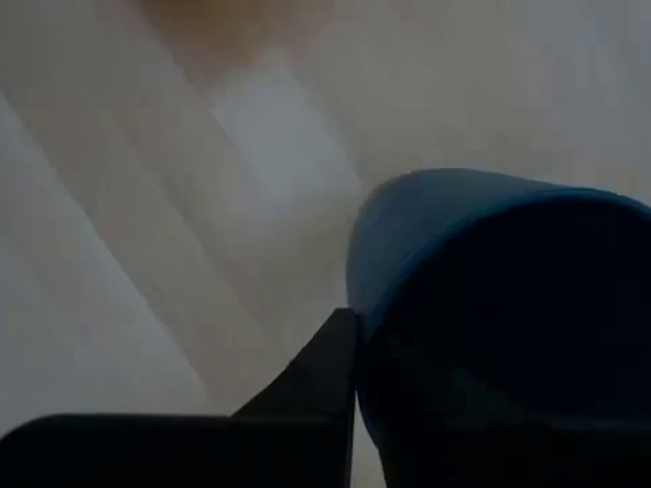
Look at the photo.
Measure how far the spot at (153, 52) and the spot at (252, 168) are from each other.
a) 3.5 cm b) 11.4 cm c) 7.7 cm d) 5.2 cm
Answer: c
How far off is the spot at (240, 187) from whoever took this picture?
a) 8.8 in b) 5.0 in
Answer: a
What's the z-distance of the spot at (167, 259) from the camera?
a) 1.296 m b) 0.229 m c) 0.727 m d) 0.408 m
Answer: b
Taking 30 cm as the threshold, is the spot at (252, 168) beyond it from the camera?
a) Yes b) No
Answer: b
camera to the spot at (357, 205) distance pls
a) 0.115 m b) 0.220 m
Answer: b
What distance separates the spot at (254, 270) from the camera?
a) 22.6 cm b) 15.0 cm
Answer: a
